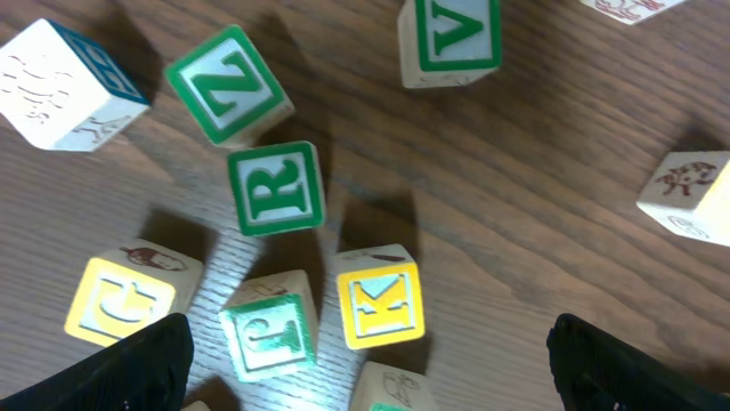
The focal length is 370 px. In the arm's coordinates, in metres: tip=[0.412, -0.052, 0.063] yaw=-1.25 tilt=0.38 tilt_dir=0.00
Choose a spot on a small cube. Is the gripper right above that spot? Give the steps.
Small cube: pixel (379, 283)
Going straight down, the gripper lands at: (351, 288)
Error right in the image ~ 0.010 m
Error up in the image ~ 0.002 m
Image right, in the arm's axes = (cos(yaw), sin(yaw)) = (cos(-1.25), sin(-1.25)) = (0.315, -0.949)
Image up, in the arm's axes = (-sin(yaw), cos(yaw)) = (0.949, 0.315)
Move = error right * image right + error up * image up = 0.010 * (0.315, -0.949) + 0.002 * (0.949, 0.315) = (0.005, -0.009) m
Target = tip + move = (0.412, -0.052) + (0.005, -0.009) = (0.417, -0.061) m
Length of the move = sqrt(0.005**2 + (-0.009)**2) = 0.010 m
Lined up (within 0.02 m)? 0.010 < 0.02, so yes
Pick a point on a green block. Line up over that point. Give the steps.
Green block: pixel (275, 172)
Going straight down, the gripper lands at: (351, 288)
Error right in the image ~ -0.026 m
Error up in the image ~ 0.041 m
Image right, in the arm's axes = (cos(yaw), sin(yaw)) = (cos(-1.25), sin(-1.25)) = (0.315, -0.949)
Image up, in the arm's axes = (-sin(yaw), cos(yaw)) = (0.949, 0.315)
Move = error right * image right + error up * image up = -0.026 * (0.315, -0.949) + 0.041 * (0.949, 0.315) = (0.031, 0.038) m
Target = tip + move = (0.412, -0.052) + (0.031, 0.038) = (0.443, -0.014) m
Length of the move = sqrt(0.031**2 + 0.038**2) = 0.049 m
Lined up before moving (within 0.02 m)? 0.049 >= 0.02, so no
